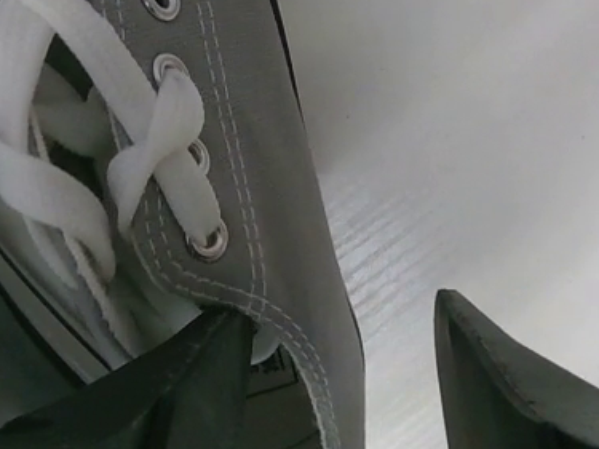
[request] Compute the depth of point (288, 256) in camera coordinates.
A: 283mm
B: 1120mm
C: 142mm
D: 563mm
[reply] C: 142mm
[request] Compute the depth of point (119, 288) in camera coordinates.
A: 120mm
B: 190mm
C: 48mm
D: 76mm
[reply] A: 120mm
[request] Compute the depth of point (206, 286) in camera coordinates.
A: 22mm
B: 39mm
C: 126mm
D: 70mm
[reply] C: 126mm
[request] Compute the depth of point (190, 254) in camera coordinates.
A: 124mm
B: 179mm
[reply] A: 124mm
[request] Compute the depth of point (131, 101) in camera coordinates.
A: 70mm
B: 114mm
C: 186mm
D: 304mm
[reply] B: 114mm
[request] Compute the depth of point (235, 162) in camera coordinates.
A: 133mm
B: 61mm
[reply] A: 133mm
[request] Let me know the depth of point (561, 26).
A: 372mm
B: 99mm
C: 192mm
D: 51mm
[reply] C: 192mm
